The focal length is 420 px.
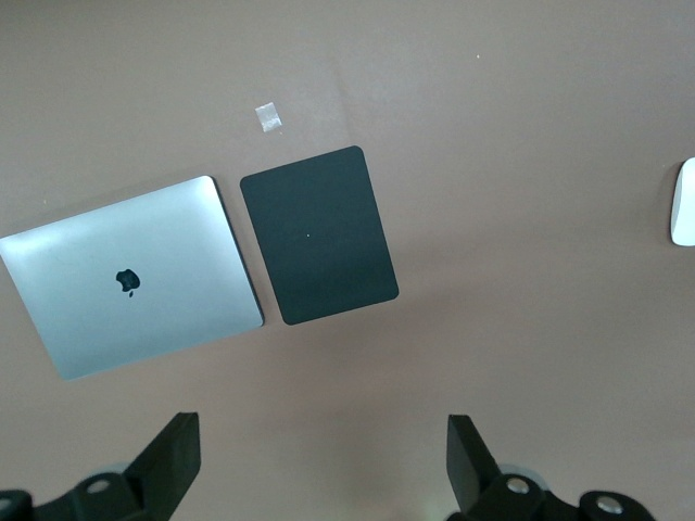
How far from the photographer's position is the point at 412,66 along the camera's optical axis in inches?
19.78

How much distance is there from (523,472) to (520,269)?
0.315 meters

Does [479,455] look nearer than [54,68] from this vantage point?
Yes

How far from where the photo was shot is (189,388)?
0.600 metres

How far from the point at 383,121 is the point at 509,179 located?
0.575 feet

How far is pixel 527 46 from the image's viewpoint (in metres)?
0.496

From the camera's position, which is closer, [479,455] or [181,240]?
[479,455]

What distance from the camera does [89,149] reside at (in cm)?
52.8

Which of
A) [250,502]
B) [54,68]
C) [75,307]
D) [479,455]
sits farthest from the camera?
[250,502]

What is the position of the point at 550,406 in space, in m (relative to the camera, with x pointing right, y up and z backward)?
(0.286, -0.203, -0.601)

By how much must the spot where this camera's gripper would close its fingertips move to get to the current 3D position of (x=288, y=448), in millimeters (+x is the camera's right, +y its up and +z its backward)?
(-82, -210, -457)

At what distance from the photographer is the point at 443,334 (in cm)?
57.8

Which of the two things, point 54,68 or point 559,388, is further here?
point 559,388

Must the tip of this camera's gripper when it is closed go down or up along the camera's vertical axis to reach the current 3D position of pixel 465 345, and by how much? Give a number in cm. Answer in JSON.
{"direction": "down", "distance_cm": 4.9}

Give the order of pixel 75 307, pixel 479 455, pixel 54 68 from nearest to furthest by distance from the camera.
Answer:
pixel 479 455
pixel 54 68
pixel 75 307

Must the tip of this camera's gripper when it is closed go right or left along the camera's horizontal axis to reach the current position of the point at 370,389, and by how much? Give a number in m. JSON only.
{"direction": "right", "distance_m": 0.039}

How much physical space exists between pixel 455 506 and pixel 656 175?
547 mm

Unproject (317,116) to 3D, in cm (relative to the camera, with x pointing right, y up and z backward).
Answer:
(-4.1, 18.3, -51.7)

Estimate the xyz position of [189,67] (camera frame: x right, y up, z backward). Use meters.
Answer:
(-0.195, 0.239, -0.505)

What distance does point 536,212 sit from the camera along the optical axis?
1.770 feet

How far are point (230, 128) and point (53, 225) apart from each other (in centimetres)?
26.6

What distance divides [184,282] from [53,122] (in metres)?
0.254

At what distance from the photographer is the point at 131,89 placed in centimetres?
51.1

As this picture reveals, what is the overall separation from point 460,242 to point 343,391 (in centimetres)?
26.4

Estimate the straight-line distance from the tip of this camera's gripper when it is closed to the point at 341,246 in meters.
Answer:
0.397

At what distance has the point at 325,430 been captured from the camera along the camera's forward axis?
614 millimetres

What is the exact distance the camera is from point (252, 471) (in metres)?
0.631
